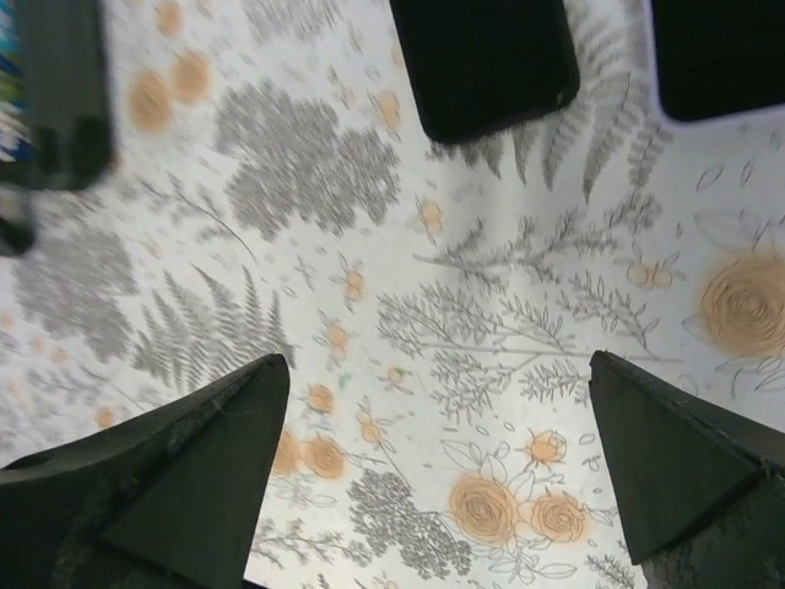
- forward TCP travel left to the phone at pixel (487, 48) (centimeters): 15.7
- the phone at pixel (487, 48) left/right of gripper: right
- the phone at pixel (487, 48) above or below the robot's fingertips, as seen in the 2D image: above
